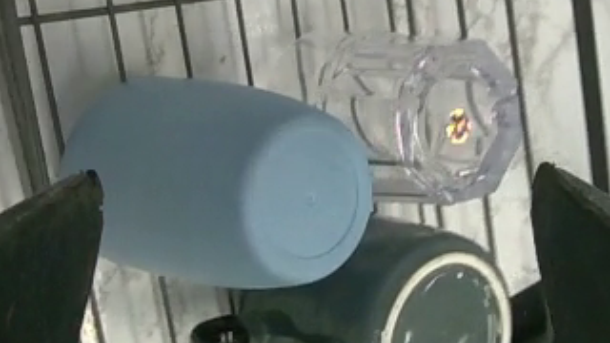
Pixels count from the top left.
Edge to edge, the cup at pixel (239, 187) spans 66 mm.
